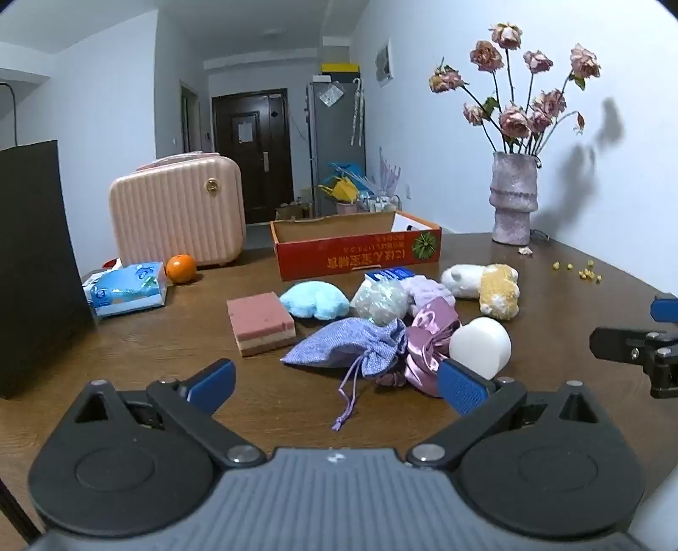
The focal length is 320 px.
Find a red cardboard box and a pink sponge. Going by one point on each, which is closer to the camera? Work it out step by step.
Red cardboard box: at (340, 243), depth ≈ 56.8 cm
Pink sponge: at (262, 324), depth ≈ 36.3 cm
Depths: 36.3 < 56.8
Answer: pink sponge
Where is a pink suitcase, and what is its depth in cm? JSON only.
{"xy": [180, 203], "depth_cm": 59.1}
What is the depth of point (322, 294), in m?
0.42
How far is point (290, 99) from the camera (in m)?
4.23
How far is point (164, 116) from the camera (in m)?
2.44
